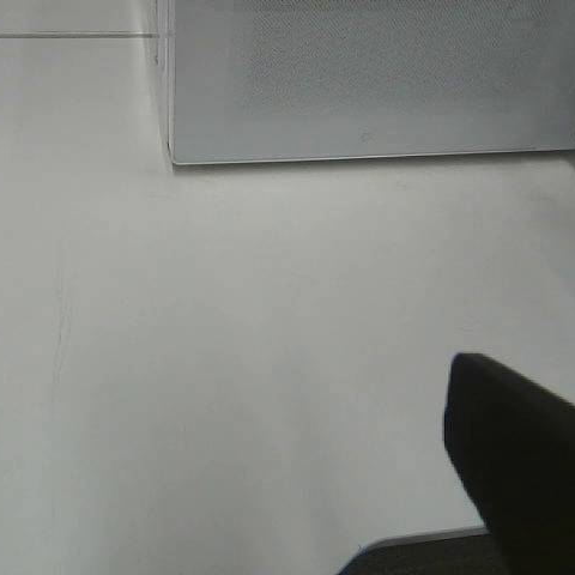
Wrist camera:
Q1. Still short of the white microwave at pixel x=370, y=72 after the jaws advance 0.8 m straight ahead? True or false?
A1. false

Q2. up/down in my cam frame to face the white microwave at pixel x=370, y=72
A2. Up.

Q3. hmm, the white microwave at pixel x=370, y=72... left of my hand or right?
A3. Right, no doubt.

